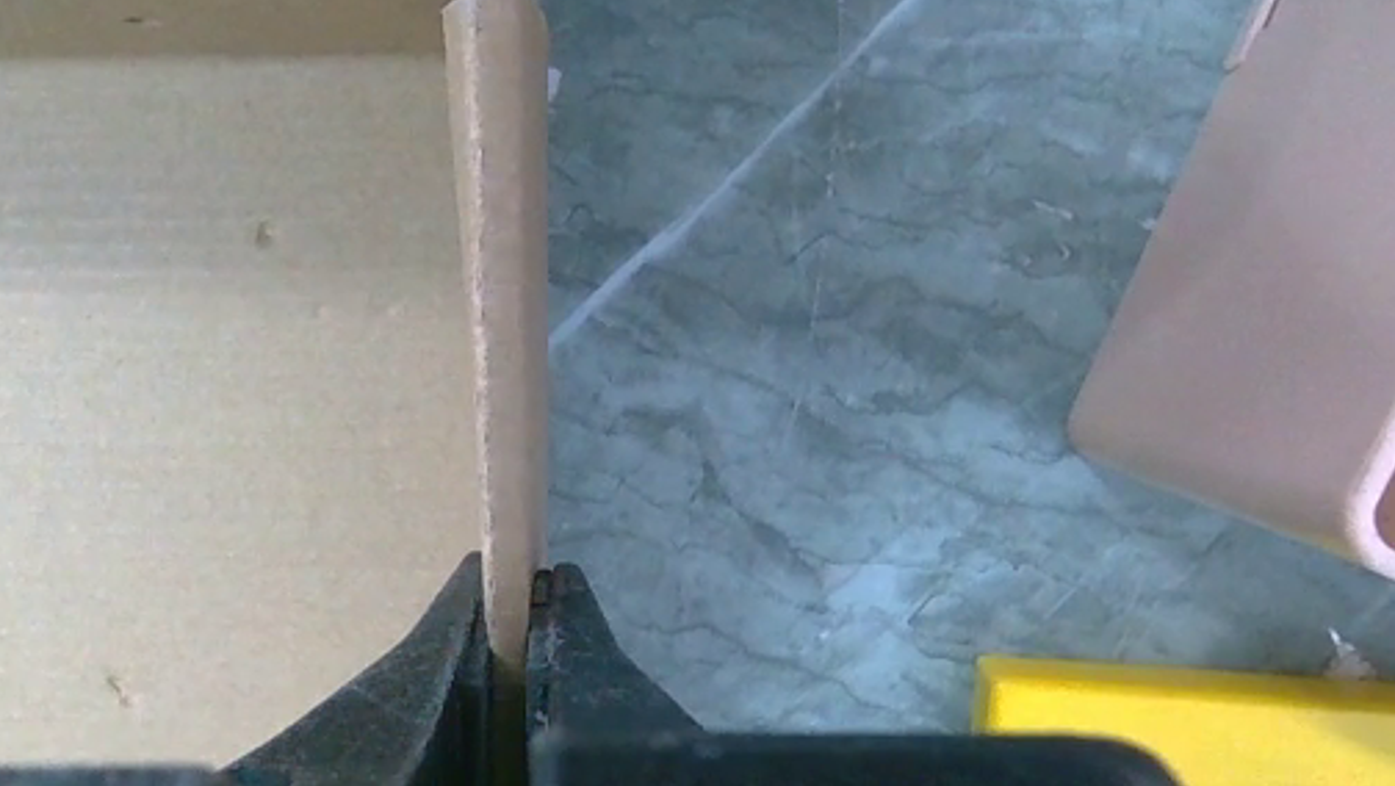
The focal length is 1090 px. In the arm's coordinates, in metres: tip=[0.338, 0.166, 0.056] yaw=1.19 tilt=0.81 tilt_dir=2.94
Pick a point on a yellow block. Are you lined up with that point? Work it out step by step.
Yellow block: pixel (1307, 776)
Spot straight below the gripper: (600, 523)
Gap right in the picture ≈ 0.113 m
Gap up in the picture ≈ -0.034 m
Picture right, in the arm's axes = (cos(yaw), sin(yaw)) = (cos(1.19), sin(1.19)) = (0.372, 0.928)
Picture up, in the arm's axes = (-sin(yaw), cos(yaw)) = (-0.928, 0.372)
Move = gap right × picture right + gap up × picture up = 0.113 × (0.372, 0.928) + (-0.034) × (-0.928, 0.372) = (0.074, 0.092) m
Goal = tip + move = (0.338, 0.166) + (0.074, 0.092) = (0.412, 0.258) m
Distance to move = √(0.074² + 0.092²) = 0.118 m
Lined up (within 0.02 m)? 0.118 ≥ 0.02, so no
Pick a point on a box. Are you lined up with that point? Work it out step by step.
Box: pixel (101, 388)
Spot straight below the gripper: (600, 523)
Gap right in the picture ≈ -0.077 m
Gap up in the picture ≈ 0.024 m
Picture right, in the arm's axes = (cos(yaw), sin(yaw)) = (cos(1.19), sin(1.19)) = (0.372, 0.928)
Picture up, in the arm's axes = (-sin(yaw), cos(yaw)) = (-0.928, 0.372)
Move = gap right × picture right + gap up × picture up = -0.077 × (0.372, 0.928) + 0.024 × (-0.928, 0.372) = (-0.051, -0.063) m
Goal = tip + move = (0.338, 0.166) + (-0.051, -0.063) = (0.287, 0.103) m
Distance to move = √((-0.051)² + (-0.063)²) = 0.081 m
Lined up (within 0.02 m)? 0.081 ≥ 0.02, so no
